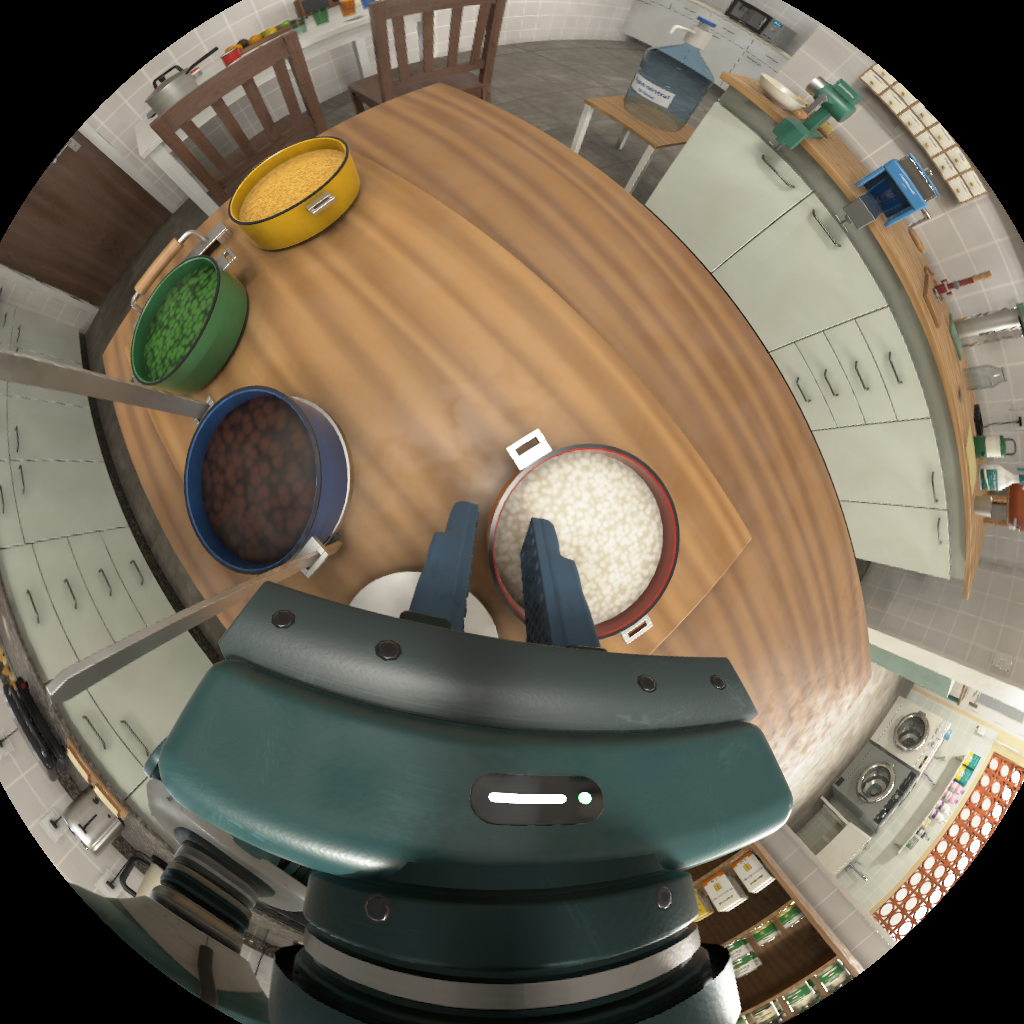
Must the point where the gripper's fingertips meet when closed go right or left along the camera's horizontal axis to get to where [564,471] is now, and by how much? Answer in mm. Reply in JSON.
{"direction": "right", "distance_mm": 39}

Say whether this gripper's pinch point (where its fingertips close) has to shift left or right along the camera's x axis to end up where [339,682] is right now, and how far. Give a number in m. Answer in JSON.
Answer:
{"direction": "left", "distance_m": 0.022}

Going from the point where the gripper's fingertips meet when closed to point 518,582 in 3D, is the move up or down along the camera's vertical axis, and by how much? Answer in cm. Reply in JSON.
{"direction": "down", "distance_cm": 3.9}

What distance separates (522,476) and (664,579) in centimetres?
12.0

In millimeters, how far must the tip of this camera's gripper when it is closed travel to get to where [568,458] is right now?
93

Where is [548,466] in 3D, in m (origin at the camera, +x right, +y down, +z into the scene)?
(0.023, -0.029, 0.222)

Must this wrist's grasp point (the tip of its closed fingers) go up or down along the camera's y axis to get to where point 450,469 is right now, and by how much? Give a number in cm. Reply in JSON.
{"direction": "up", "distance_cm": 3.9}

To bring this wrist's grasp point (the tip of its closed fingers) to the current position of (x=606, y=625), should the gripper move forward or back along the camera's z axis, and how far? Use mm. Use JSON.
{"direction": "forward", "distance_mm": 76}

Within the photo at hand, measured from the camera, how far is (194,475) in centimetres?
18.6

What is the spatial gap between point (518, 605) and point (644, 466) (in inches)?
4.83

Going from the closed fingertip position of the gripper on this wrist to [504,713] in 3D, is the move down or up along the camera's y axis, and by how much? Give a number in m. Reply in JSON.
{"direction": "down", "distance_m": 0.024}

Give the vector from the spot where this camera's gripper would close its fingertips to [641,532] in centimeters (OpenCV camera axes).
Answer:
(9.5, 0.6, 7.9)

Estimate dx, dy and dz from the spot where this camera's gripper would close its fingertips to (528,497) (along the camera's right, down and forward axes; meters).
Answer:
(0.016, -0.017, 0.070)

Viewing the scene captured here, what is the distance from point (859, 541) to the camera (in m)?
1.13

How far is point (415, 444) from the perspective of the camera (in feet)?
0.81

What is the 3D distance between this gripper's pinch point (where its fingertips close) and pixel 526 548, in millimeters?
17

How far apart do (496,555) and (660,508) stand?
118mm

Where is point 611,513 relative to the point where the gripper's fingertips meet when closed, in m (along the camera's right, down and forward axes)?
(0.072, -0.007, 0.076)

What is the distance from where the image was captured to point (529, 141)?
0.24 metres

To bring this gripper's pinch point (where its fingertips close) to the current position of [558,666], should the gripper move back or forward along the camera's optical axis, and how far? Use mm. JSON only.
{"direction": "back", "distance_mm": 91}
